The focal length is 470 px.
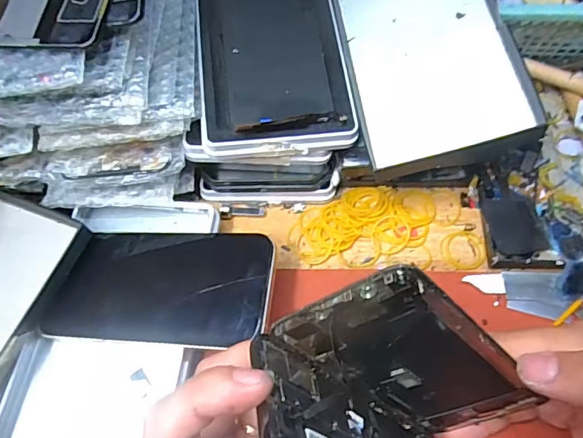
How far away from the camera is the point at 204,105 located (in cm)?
30.0

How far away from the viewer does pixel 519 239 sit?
1.003ft

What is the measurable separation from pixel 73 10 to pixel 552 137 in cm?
33.5

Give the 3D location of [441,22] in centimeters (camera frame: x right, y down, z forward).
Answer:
(10.5, -13.7, 32.2)

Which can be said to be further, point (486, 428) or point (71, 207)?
point (71, 207)

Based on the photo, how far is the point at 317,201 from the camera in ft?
1.134

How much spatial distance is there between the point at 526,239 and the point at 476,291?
4.9cm

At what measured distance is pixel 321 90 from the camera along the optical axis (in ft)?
1.026

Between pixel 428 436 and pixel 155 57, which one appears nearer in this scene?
pixel 428 436

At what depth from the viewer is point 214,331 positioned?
0.268 m

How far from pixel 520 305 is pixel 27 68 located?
323 millimetres

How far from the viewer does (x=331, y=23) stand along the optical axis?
33.0 centimetres

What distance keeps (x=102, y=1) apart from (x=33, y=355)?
215mm

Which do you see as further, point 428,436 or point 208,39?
point 208,39

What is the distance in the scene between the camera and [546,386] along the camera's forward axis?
195 millimetres

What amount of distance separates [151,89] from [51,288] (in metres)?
0.139

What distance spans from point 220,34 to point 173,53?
0.158ft

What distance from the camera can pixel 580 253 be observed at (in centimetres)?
30.9

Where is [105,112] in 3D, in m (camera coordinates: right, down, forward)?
(-0.108, -0.062, 0.273)

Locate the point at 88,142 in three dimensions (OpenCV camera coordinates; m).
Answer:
(-0.124, -0.047, 0.290)

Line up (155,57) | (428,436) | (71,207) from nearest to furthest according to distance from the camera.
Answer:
(428,436), (155,57), (71,207)

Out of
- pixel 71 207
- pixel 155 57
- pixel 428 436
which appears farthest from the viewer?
pixel 71 207

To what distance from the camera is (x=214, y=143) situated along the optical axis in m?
0.296
